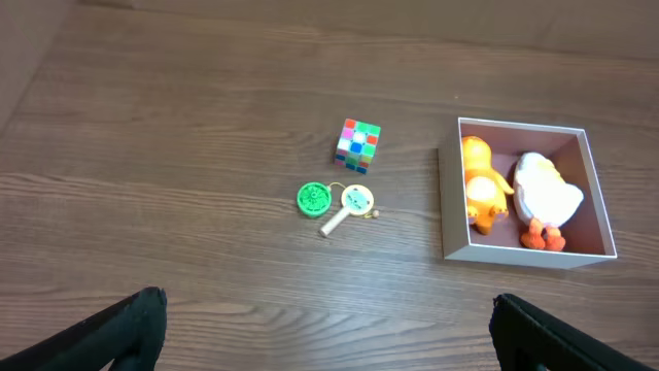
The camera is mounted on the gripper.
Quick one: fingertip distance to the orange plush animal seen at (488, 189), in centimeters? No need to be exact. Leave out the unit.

44

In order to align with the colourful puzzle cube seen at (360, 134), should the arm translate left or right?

right

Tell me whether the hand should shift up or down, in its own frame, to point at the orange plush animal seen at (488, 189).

down

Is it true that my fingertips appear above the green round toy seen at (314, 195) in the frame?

No

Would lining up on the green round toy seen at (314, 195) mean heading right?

No

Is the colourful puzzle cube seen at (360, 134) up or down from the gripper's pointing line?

down

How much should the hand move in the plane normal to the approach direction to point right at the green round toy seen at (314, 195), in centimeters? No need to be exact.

left 3, down 16

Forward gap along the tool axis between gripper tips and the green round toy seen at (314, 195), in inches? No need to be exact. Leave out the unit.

15

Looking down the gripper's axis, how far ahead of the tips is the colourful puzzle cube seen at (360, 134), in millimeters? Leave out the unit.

423

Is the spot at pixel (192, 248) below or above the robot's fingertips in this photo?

Above

